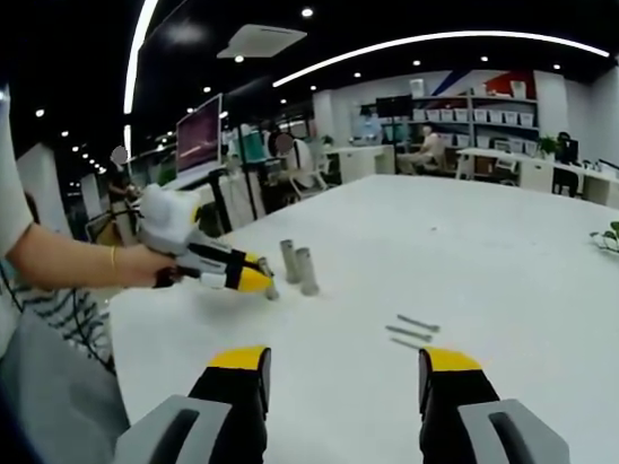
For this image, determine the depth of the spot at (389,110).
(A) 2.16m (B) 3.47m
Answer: B
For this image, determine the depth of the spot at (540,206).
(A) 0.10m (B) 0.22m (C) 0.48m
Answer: C
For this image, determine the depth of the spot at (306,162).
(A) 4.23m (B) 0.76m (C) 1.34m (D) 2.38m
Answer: D
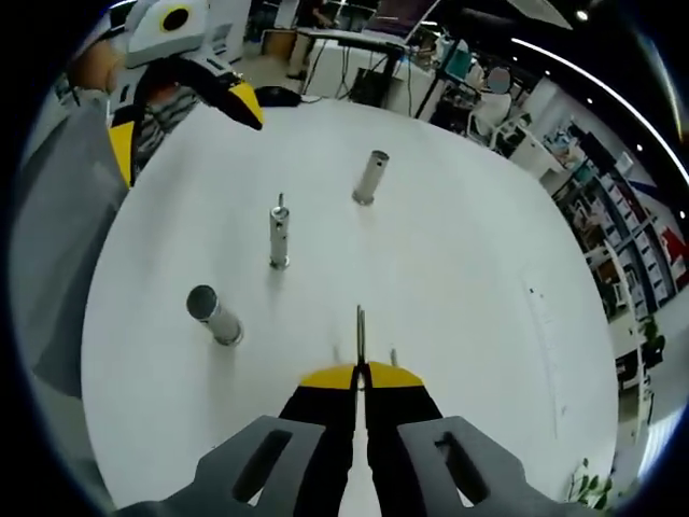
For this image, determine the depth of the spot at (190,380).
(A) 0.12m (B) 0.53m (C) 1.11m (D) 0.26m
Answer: A
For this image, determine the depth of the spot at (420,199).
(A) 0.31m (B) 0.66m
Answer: A
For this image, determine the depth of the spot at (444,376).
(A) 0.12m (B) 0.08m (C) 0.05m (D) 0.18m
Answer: D
